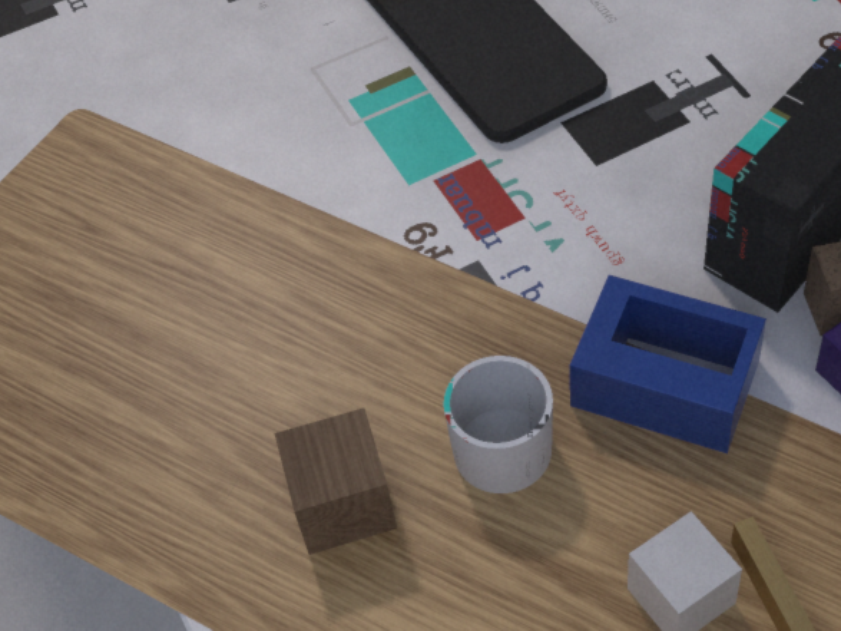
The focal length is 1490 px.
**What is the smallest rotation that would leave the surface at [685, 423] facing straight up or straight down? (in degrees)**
90

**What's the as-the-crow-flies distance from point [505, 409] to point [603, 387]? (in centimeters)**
4.8

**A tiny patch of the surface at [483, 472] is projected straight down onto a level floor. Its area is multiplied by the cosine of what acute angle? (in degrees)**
88

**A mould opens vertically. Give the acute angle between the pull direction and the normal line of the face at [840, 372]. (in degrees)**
90

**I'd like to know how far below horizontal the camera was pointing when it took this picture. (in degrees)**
54

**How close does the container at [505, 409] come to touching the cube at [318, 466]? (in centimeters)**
3.1

